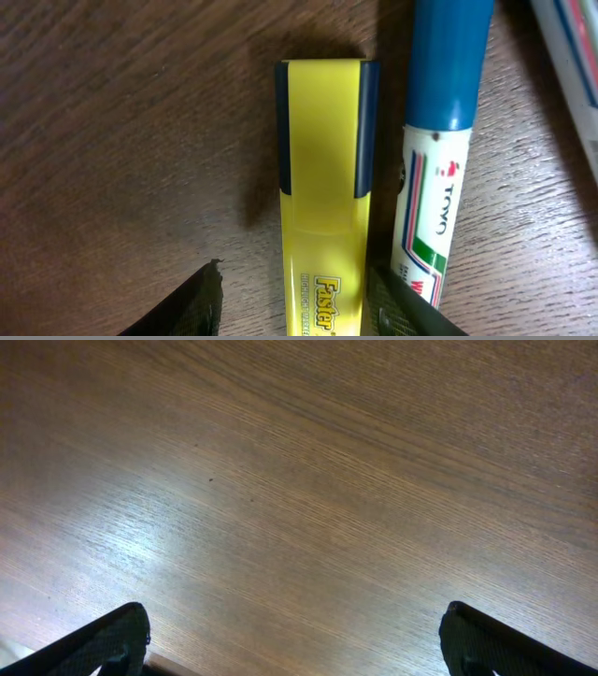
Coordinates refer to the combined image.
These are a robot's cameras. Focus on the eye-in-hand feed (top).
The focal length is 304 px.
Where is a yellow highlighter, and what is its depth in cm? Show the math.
Pixel: (322, 187)
Endpoints: (280, 197), (370, 197)
Span in pixels = 370 − 280 = 90 px
Real span ≈ 2.3 cm
Distance from the camera = focal length × real span ÷ span in pixels = 304 × 2.3 ÷ 90 = 7.8 cm
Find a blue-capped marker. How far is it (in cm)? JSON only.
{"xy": [443, 94], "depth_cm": 6.4}
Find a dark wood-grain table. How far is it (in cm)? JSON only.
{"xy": [122, 121], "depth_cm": 9.4}
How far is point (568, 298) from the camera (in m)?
0.095
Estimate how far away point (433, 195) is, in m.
0.071
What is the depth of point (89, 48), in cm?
8.6
